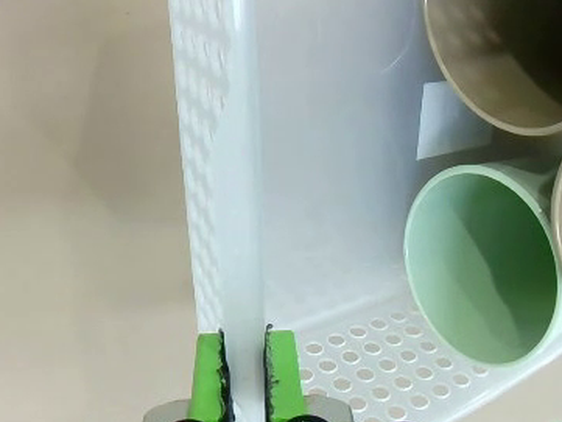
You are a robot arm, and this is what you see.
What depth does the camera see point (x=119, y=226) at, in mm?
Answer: 251 millimeters.
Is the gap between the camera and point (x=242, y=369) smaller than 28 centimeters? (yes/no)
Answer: Yes.
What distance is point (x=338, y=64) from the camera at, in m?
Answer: 0.213 meters.
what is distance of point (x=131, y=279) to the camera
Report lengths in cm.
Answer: 26.6 centimeters.
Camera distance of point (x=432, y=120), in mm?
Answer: 243 millimeters.
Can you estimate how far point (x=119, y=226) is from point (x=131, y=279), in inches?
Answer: 1.2 inches.
